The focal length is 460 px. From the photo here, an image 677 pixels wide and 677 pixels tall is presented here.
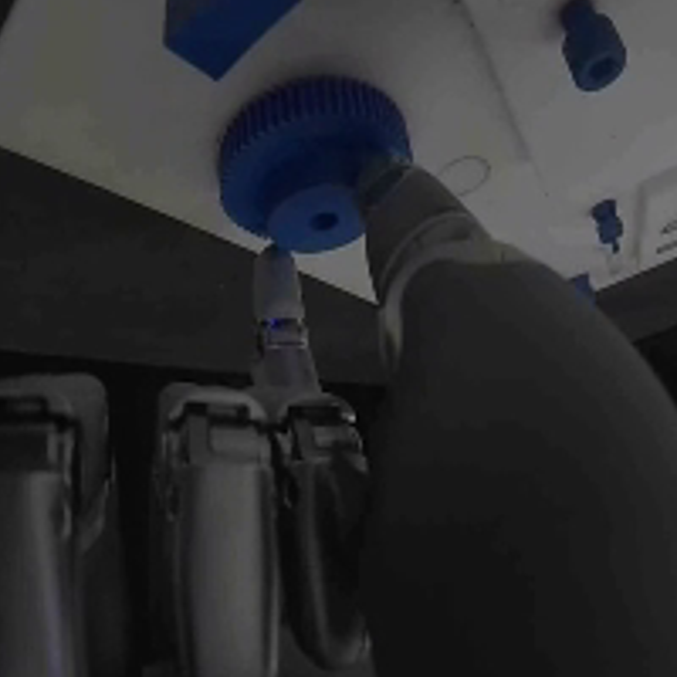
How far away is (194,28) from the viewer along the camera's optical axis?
0.065 meters

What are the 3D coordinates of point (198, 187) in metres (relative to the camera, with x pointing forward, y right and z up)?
(0.144, -0.047, 0.040)

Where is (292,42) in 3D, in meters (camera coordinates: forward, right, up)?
(0.102, -0.012, 0.057)

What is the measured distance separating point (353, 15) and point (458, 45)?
0.031 meters

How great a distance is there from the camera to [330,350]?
351 millimetres

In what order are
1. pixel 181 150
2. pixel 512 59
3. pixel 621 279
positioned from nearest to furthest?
pixel 512 59 → pixel 181 150 → pixel 621 279

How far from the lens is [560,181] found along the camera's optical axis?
0.152 metres

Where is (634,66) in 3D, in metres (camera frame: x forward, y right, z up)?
(0.102, 0.082, 0.062)

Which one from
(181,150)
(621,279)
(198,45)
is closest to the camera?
(198,45)

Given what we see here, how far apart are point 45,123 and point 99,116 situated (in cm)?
1.5

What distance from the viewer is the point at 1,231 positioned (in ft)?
0.470

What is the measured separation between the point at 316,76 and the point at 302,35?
13mm

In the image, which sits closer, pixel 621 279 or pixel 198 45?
pixel 198 45

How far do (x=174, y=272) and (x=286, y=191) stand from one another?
0.325ft

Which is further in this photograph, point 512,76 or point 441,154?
point 441,154

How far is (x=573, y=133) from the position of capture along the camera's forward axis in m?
0.129

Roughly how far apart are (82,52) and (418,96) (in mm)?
91

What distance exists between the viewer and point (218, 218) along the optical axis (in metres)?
0.162

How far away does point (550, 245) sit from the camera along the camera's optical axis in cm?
24.2

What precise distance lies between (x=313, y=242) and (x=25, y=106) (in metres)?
0.092

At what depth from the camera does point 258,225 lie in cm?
14.3

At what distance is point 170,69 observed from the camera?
101 mm

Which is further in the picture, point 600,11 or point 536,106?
point 536,106
